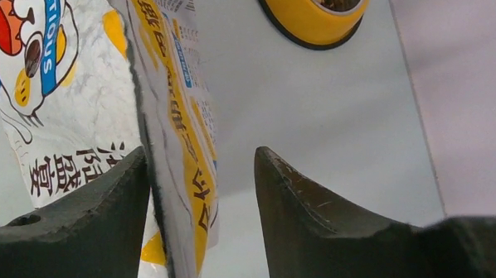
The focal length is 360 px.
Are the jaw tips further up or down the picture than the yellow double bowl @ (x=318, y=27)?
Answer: down
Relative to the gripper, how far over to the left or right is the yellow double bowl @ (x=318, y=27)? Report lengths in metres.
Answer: right: 0.162
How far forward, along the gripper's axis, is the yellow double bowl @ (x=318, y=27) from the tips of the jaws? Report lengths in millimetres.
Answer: 325
